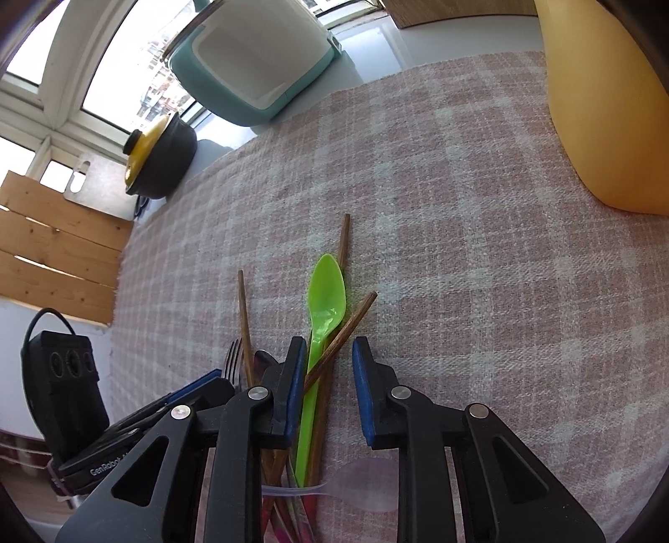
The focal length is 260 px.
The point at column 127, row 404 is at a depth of 31.4 centimeters.
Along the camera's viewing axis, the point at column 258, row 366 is 15.6 centimeters out.
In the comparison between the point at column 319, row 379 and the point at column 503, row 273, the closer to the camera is the point at column 503, row 273.
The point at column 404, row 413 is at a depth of 6.9 centimeters.
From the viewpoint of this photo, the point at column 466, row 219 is 11.6 centimeters away.
